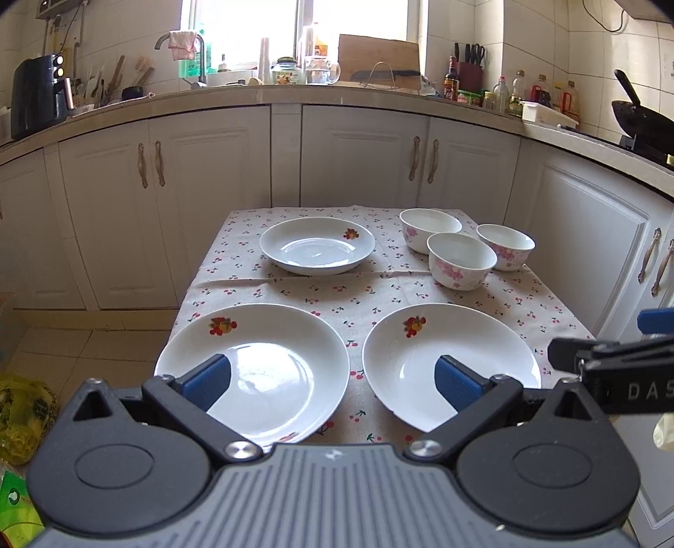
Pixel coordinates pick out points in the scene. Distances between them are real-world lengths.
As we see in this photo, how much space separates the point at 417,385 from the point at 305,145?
0.747 m

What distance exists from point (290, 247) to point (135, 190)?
0.651 meters

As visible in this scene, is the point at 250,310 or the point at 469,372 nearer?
the point at 469,372

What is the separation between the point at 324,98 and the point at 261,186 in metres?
0.314

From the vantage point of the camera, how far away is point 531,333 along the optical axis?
0.348m

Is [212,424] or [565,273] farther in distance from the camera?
[565,273]

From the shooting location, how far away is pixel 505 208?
1011 mm

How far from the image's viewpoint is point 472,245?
455mm

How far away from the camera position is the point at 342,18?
1.041m

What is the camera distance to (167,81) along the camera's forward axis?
992mm

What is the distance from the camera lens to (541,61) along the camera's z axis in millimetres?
889

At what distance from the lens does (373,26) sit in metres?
1.076

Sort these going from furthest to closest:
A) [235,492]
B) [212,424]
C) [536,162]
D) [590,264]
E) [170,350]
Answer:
[536,162], [590,264], [170,350], [212,424], [235,492]

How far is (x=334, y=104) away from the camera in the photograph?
2.510 ft

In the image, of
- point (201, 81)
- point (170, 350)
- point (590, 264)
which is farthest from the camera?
point (201, 81)

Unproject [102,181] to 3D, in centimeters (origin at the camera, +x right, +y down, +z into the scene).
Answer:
(-73.3, -32.2, 75.7)

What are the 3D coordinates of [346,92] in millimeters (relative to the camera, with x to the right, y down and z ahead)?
(33, -501, 714)

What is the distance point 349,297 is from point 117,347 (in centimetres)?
106.9

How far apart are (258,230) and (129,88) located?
1084 millimetres

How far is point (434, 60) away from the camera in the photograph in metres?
1.087

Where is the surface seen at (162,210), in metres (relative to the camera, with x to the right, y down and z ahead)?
(-0.530, -0.226, 0.853)

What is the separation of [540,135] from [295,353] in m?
0.943

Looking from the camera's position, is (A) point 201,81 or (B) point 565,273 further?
(A) point 201,81
